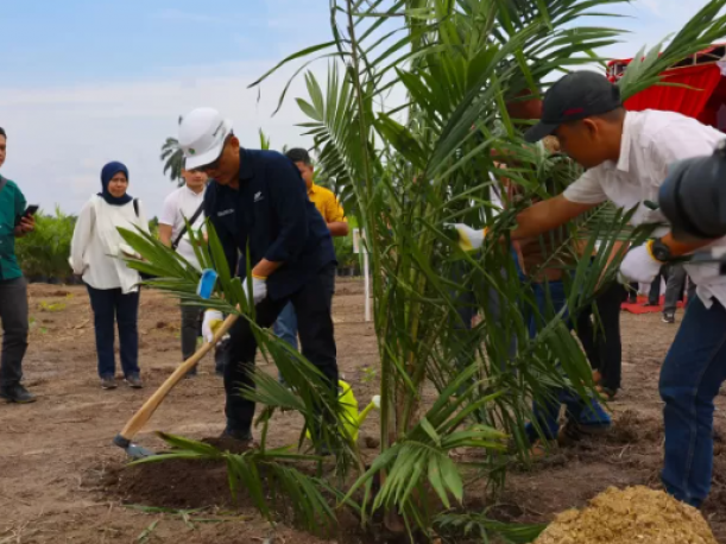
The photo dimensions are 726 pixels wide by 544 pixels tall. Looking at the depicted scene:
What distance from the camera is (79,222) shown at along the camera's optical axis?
20.3ft

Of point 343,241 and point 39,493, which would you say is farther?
point 343,241

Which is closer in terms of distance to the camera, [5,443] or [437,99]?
[437,99]

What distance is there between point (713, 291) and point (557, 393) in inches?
50.4

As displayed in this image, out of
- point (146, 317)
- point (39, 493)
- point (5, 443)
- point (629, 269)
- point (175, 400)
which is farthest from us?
point (146, 317)

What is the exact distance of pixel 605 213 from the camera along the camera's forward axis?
293 cm

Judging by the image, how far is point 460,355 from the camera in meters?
2.74

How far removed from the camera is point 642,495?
223cm

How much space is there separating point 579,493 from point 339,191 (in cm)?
157

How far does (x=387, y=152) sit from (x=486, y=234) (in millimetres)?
441

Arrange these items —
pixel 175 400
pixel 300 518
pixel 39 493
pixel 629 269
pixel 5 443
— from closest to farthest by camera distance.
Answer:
pixel 629 269 → pixel 300 518 → pixel 39 493 → pixel 5 443 → pixel 175 400

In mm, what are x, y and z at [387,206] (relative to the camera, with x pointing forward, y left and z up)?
(2712, -83, 219)

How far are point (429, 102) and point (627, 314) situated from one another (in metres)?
9.02

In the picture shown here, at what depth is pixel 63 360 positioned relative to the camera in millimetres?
8092

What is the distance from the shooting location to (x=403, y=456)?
2.27 m

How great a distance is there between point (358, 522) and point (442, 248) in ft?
3.30

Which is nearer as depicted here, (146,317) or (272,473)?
(272,473)

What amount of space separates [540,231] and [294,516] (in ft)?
4.24

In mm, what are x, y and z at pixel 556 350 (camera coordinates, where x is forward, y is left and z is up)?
(2439, -581, -237)

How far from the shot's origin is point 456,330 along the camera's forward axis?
2695mm

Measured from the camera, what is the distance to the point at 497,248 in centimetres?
259

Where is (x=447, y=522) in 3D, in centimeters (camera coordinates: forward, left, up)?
(264, -27, -81)

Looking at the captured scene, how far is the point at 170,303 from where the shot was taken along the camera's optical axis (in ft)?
43.3
